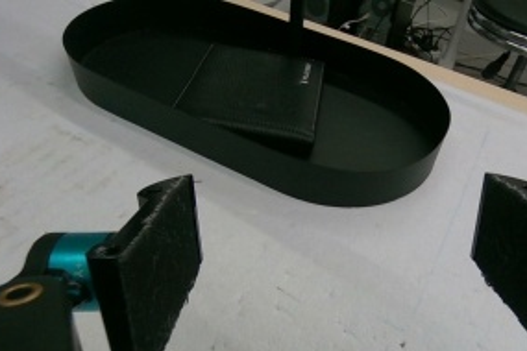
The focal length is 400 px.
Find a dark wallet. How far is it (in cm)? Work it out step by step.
Location: (252, 91)
Opposite edges: (193, 76), (316, 110)
Span in the image = √((316 - 193)² + (110 - 76)²) = 128 px
True span ≈ 9.3 cm
Depth = focal length · true span / span in the image = 400 · 9.3 / 128 = 29.1 cm
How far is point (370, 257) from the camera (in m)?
0.218
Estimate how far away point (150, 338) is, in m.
0.081
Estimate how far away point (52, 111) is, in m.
0.275
